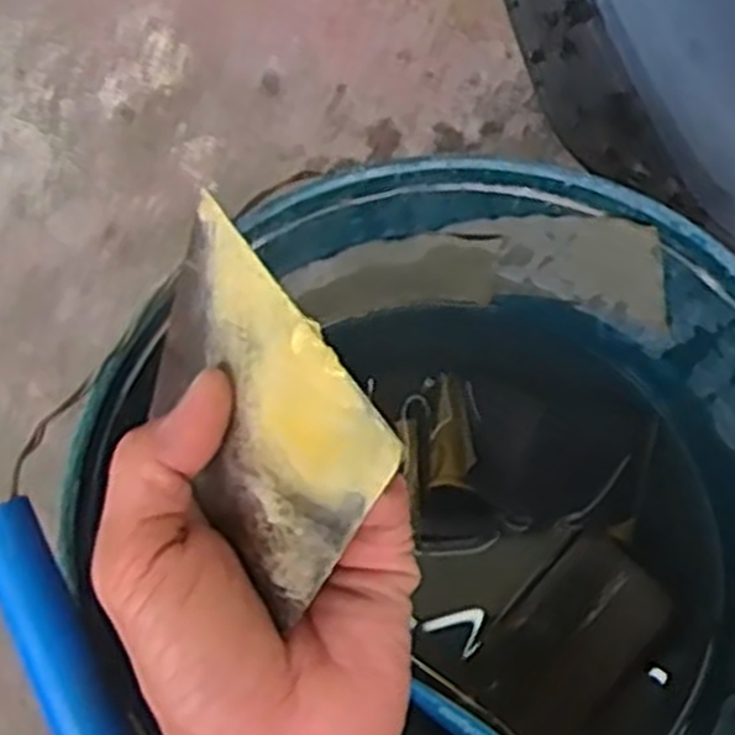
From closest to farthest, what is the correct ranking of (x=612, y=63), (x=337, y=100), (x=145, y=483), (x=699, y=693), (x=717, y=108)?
(x=145, y=483)
(x=699, y=693)
(x=717, y=108)
(x=612, y=63)
(x=337, y=100)

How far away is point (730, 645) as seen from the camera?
1.483 ft

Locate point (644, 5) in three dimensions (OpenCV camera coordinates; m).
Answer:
(0.154, -0.200, 0.564)

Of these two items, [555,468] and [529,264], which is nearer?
[529,264]

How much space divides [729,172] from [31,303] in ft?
1.724

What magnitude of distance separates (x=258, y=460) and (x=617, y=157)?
375 mm

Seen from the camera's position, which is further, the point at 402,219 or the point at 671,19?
the point at 671,19

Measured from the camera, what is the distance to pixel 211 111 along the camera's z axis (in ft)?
2.699

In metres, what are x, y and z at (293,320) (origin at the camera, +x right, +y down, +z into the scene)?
(-0.020, -0.013, 0.269)

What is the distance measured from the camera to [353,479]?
25.0 cm

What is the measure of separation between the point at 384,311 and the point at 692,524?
0.192 metres

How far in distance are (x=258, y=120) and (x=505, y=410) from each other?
1.210 feet

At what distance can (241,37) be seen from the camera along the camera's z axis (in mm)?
846

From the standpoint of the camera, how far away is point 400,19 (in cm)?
84.8

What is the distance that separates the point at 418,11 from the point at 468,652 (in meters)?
0.578

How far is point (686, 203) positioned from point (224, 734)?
41.8 cm

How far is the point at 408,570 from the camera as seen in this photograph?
0.992ft

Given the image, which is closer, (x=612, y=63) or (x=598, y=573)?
(x=598, y=573)

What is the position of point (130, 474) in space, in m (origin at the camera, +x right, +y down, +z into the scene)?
(-0.068, 0.031, 0.283)

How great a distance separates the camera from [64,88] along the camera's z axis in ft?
2.739

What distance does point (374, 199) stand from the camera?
1.433 feet

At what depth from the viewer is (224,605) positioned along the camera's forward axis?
0.274 meters

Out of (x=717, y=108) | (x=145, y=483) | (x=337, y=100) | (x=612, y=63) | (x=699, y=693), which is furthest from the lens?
(x=337, y=100)
